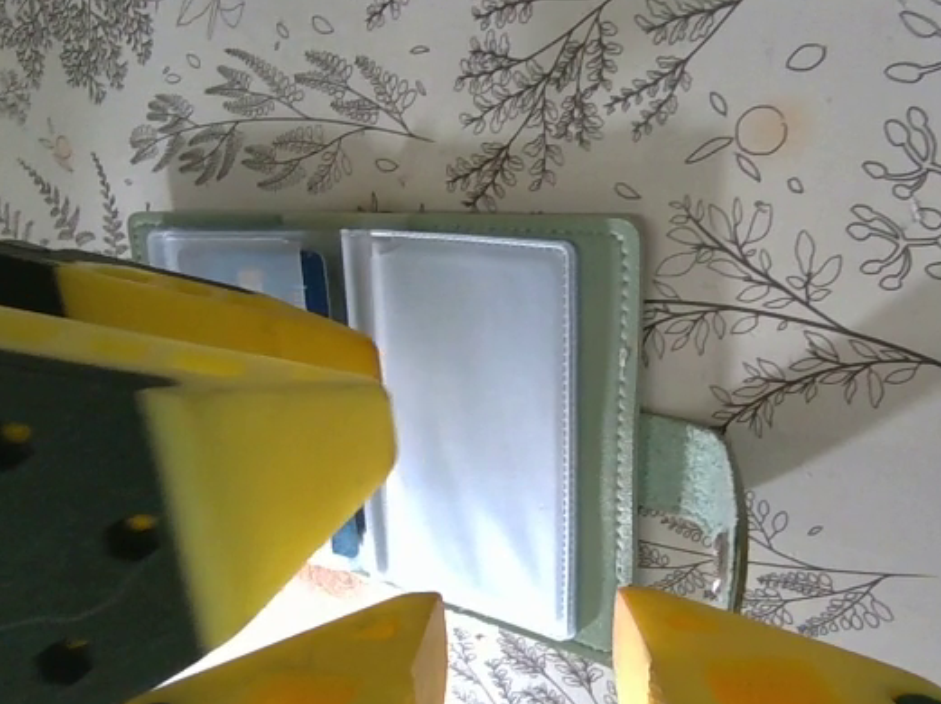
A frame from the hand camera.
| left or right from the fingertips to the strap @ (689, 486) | Right. |
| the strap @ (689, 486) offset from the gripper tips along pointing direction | 6 centimetres. |
